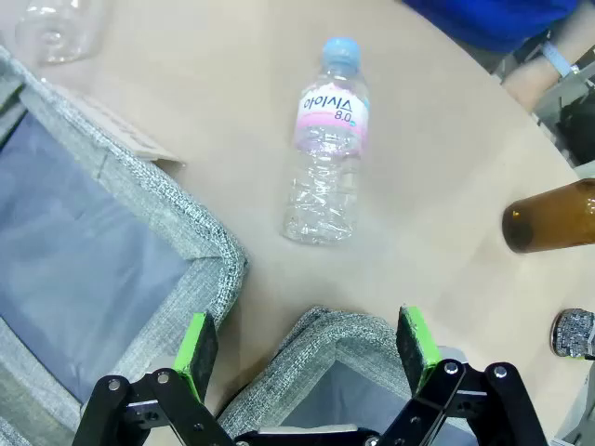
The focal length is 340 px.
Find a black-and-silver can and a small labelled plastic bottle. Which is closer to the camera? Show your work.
Black-and-silver can: at (575, 333), depth ≈ 26.5 cm
Small labelled plastic bottle: at (328, 140), depth ≈ 22.8 cm
Compare the depths: 22.8 < 26.5
Closer to the camera: small labelled plastic bottle
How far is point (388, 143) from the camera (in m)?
0.29
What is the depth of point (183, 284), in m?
0.23
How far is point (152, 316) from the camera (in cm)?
23.4
